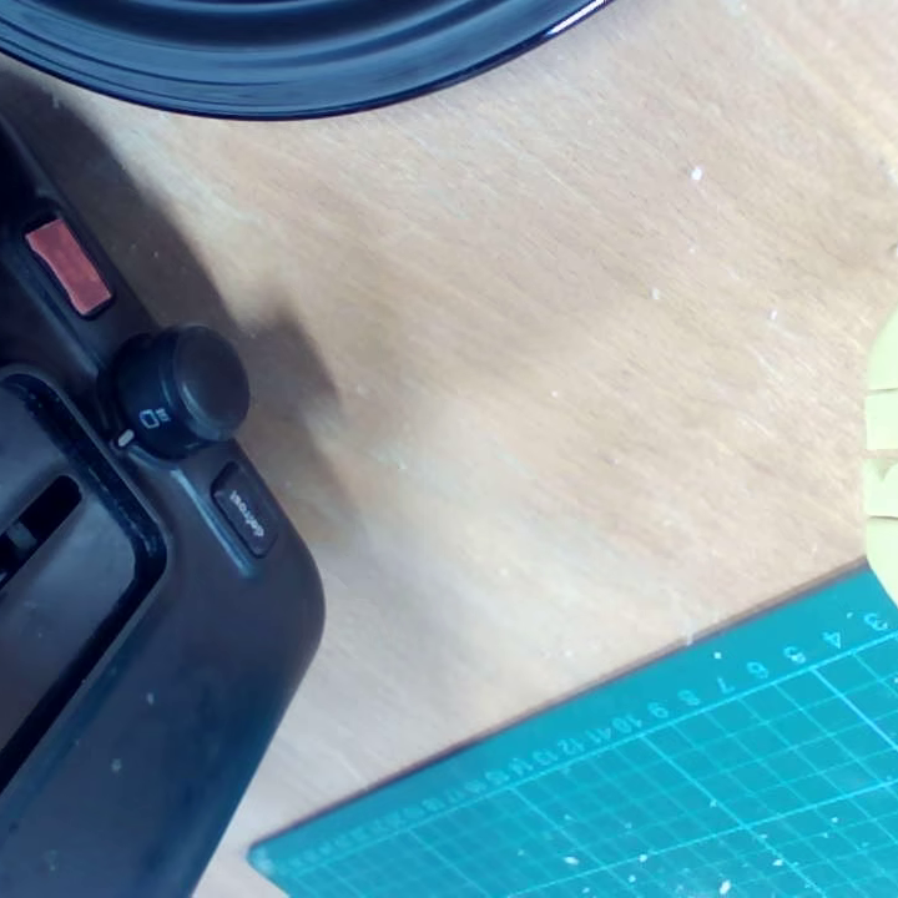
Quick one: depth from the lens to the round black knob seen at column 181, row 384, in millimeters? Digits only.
255
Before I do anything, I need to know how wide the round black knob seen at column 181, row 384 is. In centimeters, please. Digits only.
3.8
